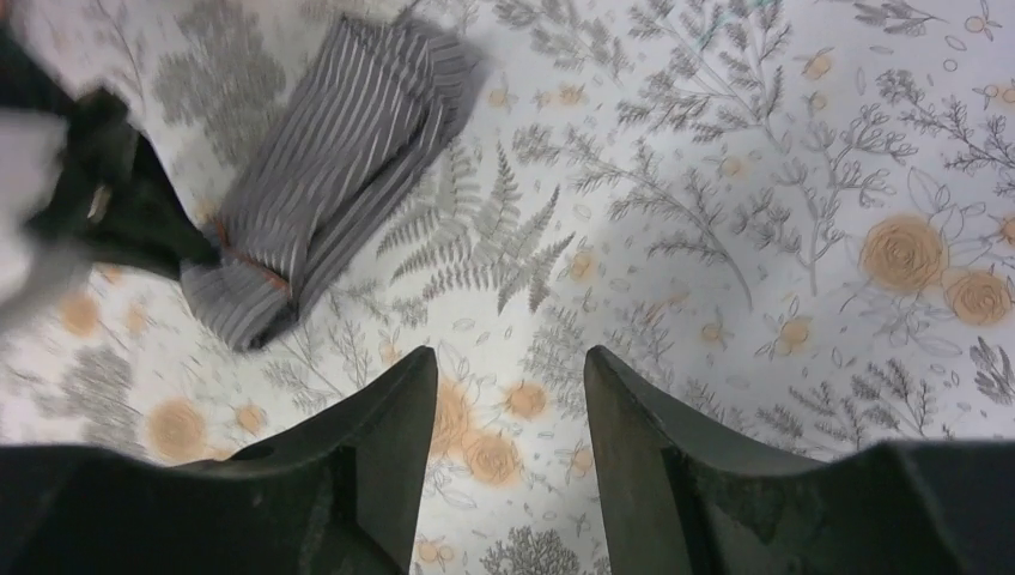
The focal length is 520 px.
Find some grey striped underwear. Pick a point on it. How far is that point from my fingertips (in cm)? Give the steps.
Where the fingertips would meet: pixel (509, 357), depth ~ 14.9 cm
Grey striped underwear: pixel (375, 116), depth ~ 30.6 cm
Ahead = object depth - fingertip depth = 30.6 - 14.9 = 15.7 cm
Right of the fingertips ~ -8.1 cm
Down from the fingertips ~ -12.3 cm
Straight-line distance = sqrt(ahead**2 + right**2 + down**2) = sqrt(15.7**2 + (-8.1)**2 + (-12.3)**2) = 21.5 cm
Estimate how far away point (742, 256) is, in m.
0.27
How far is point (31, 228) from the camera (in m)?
0.14
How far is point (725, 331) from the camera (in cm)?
27.5
